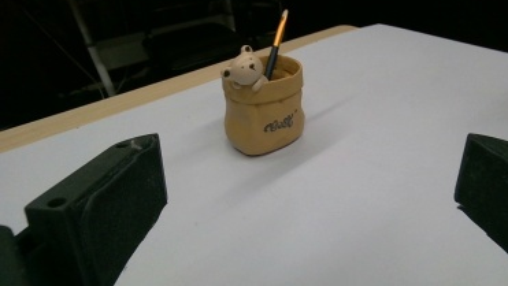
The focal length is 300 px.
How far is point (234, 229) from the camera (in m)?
0.233
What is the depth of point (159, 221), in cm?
24.1
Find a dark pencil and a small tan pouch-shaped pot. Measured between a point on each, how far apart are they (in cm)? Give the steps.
Dark pencil: pixel (273, 56), depth: about 29.1 cm
Small tan pouch-shaped pot: pixel (264, 114), depth: about 27.5 cm
Difference in the image plane: about 5.8 cm
Depth difference = 29.1 - 27.5 = 1.6 cm
Total distance = sqrt(difference in the image plane^2 + depth difference^2) = sqrt(5.8^2 + 1.6^2) = 6.0 cm
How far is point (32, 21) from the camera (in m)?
1.377
